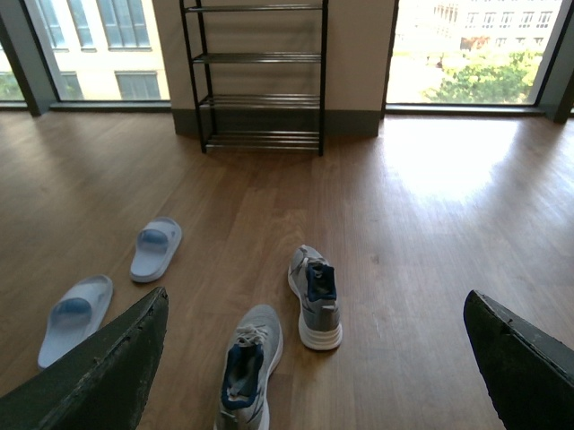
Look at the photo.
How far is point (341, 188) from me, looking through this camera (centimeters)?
120.6
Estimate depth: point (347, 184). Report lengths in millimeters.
1231
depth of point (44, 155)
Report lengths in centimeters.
146.3
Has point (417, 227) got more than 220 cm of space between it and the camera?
no
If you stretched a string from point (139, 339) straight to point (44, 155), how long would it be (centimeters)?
171.3
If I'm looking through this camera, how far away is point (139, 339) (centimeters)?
8.2
